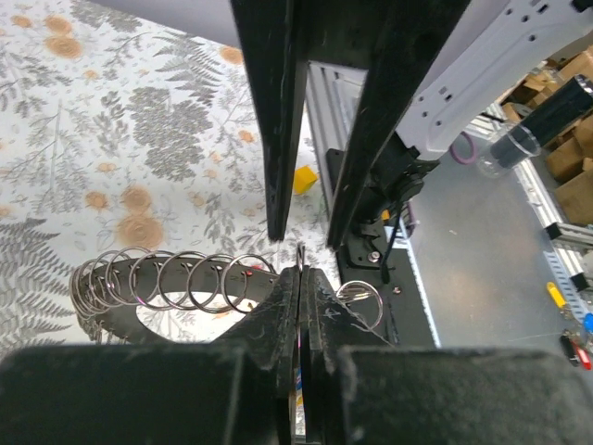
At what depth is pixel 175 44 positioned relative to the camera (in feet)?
1.98

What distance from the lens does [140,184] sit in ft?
1.48

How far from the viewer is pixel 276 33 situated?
0.11 metres

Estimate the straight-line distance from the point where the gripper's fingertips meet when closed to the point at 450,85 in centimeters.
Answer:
34.2

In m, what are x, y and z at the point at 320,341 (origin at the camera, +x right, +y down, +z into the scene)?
(0.005, 0.024, 0.079)

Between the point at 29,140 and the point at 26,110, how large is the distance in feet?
0.14

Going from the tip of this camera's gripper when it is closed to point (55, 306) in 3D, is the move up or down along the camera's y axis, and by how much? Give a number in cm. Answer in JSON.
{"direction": "down", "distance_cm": 5.3}

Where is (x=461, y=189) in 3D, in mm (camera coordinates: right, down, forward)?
(306, -60, 723)

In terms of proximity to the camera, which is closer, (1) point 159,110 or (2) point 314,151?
(1) point 159,110

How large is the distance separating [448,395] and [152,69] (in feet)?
2.00

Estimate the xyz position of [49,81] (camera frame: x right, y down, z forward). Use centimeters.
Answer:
(-28.8, -16.5, 47.4)

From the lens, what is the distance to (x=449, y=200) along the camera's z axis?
688 mm

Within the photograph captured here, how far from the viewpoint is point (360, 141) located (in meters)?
0.13

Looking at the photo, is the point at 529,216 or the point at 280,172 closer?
the point at 280,172

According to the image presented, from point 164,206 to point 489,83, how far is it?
1.188 ft

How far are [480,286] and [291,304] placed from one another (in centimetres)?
57.8

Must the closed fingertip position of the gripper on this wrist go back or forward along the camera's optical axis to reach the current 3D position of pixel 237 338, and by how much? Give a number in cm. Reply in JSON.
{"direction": "back", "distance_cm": 6.8}

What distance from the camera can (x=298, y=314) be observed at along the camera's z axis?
9.7 cm

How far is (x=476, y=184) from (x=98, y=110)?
64.6cm

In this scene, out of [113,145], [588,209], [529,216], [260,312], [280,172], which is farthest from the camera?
[588,209]

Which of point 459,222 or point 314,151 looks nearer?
point 314,151

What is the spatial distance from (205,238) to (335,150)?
26.5 centimetres

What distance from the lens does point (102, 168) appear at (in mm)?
443

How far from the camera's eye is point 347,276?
1.646 ft

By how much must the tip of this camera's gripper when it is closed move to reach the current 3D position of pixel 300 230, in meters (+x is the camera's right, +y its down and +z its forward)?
(0.002, -0.010, 0.364)

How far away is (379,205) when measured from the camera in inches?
20.61

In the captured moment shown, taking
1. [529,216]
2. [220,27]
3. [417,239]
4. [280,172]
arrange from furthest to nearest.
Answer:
1. [529,216]
2. [220,27]
3. [417,239]
4. [280,172]
